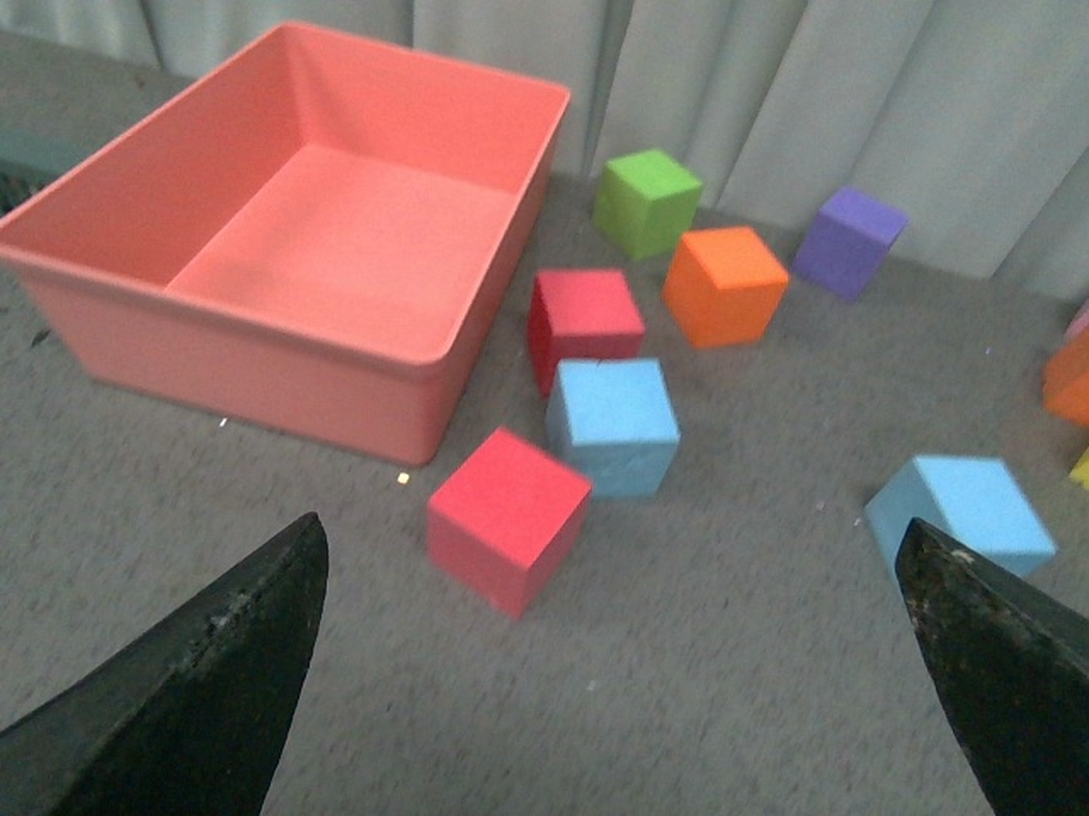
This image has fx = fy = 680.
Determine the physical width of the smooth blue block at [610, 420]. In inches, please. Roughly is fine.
3 in
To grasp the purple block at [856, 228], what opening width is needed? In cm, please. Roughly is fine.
6 cm
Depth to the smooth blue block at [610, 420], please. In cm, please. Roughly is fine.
37 cm
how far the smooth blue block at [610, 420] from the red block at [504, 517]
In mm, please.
88 mm
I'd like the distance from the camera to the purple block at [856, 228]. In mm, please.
537 mm
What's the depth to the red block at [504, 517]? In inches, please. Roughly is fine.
13 in
